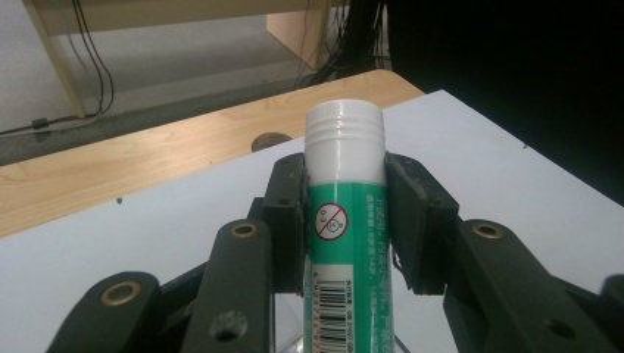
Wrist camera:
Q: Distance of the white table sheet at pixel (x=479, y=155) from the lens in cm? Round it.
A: 34
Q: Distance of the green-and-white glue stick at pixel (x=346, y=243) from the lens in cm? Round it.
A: 9
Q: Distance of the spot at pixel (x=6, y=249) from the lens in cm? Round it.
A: 21
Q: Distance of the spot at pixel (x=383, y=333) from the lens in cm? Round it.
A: 9
